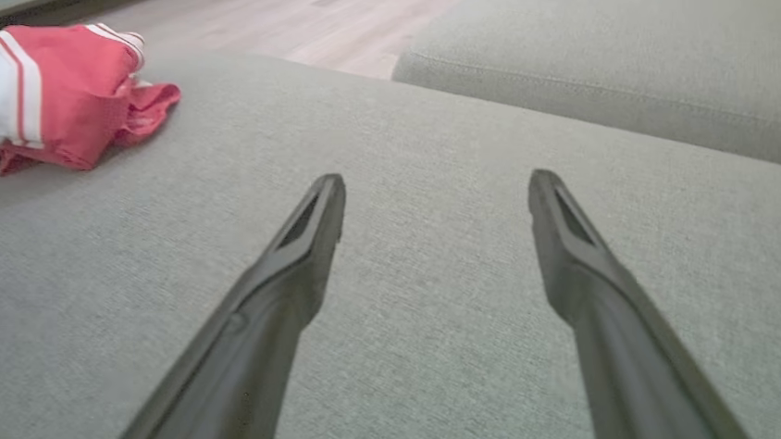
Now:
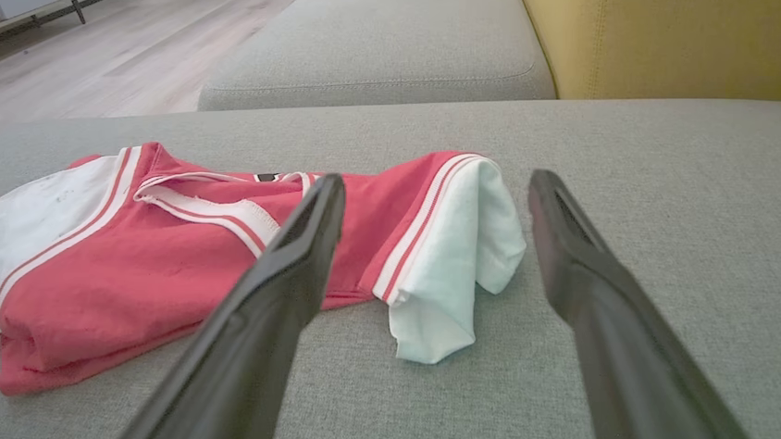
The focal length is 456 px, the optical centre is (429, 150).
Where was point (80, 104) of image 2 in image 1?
[286, 27]
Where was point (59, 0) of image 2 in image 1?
out of view
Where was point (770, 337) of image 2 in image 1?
out of view
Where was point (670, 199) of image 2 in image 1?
out of view
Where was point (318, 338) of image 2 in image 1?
out of view
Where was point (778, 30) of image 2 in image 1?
out of view
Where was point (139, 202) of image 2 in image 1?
hidden
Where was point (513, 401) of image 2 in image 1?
out of view
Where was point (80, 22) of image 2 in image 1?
out of view
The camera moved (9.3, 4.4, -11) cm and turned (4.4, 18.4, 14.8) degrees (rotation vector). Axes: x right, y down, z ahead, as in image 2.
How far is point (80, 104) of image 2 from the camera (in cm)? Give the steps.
Match in image 1: (286, 27)
Lens distortion: small
Corrected for the turn = (286, 27) rotated by (-4.4, -18.4, -14.8) degrees = (77, 113)
Disparity in y = 113 - 104 = 9 px, too small to triangulate
Depth by eye ≈ 157.8 cm
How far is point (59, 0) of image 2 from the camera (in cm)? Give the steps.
Match in image 1: out of view, so can't triangulate
Depth by eye ≈ 242.3 cm
